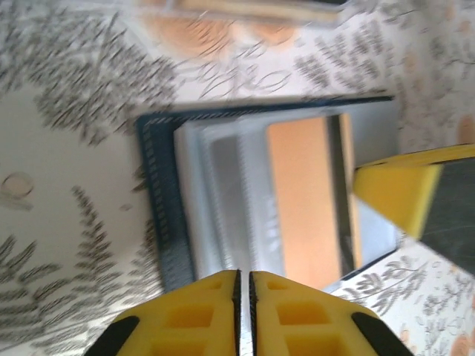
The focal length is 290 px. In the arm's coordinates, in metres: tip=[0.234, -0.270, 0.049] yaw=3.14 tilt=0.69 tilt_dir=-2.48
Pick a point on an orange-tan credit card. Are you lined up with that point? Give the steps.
Orange-tan credit card: pixel (305, 200)
Where the gripper would land if it went straight down: (210, 263)
Error right in the picture: about 0.048 m
Error up in the picture: about 0.022 m
Picture right, in the arm's axes = (cos(yaw), sin(yaw)) = (cos(3.14), sin(3.14)) = (-1.000, 0.002)
Picture up, in the arm's axes = (-sin(yaw), cos(yaw)) = (-0.002, -1.000)
Move = error right * picture right + error up * picture up = 0.048 * (-1.000, 0.002) + 0.022 * (-0.002, -1.000) = (-0.048, -0.022) m
New position = tip + move = (0.234, -0.270) + (-0.048, -0.022) = (0.186, -0.292) m
Length of the move = sqrt((-0.048)^2 + (-0.022)^2) = 0.053 m
Lined up (within 0.02 m)? 0.053 >= 0.02, so no
